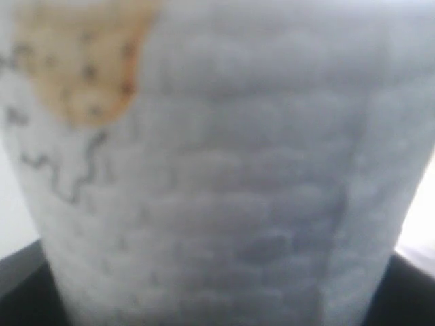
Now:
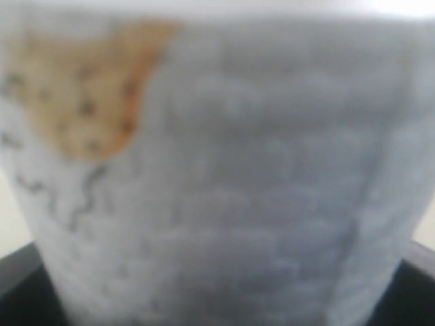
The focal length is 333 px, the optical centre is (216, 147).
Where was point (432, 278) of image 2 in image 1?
on the gripper
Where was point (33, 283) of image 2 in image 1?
on the gripper
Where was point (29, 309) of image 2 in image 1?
on the gripper
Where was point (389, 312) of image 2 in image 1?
on the gripper
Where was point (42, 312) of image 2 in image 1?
on the gripper
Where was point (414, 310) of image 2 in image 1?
on the gripper
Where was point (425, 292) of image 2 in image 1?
on the gripper
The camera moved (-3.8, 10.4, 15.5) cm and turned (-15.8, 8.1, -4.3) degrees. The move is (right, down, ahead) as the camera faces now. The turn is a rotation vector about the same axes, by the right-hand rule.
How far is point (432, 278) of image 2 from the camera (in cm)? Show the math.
In image 1: it moves with the camera, so can't triangulate
Depth by eye ~ 6.8 cm
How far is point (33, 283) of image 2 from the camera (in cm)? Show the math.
In image 1: it moves with the camera, so can't triangulate
Depth by eye ~ 6.4 cm
